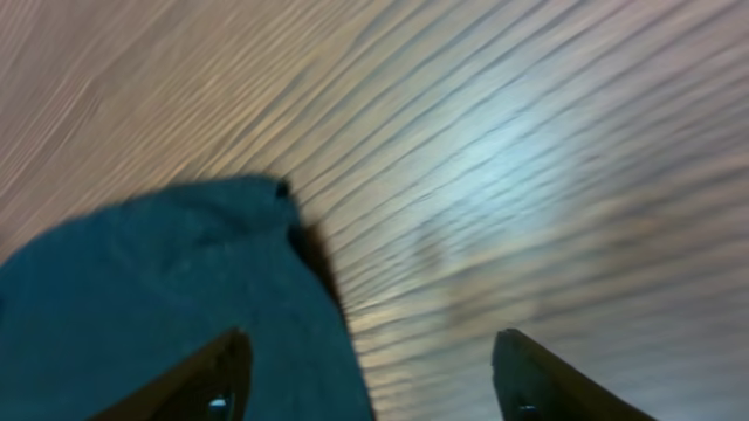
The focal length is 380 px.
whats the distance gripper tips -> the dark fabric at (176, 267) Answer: 18.2 cm.
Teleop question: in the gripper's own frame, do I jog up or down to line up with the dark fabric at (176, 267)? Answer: Down.
